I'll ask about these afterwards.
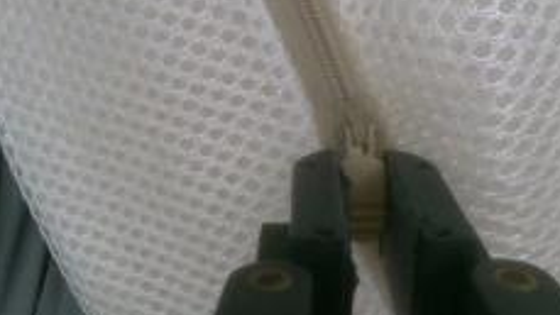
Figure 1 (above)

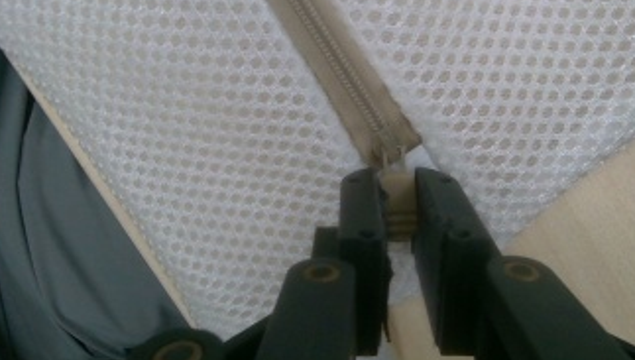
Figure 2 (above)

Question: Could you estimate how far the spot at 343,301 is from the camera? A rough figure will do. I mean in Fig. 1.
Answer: 74 mm

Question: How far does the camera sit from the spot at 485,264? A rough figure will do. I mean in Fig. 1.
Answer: 68 mm

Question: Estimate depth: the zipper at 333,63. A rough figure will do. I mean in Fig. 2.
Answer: 120 mm

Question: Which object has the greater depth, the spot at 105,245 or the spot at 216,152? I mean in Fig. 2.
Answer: The spot at 105,245

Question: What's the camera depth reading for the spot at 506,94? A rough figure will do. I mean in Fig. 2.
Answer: 115 mm

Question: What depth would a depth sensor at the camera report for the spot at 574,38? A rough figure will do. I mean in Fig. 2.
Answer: 109 mm

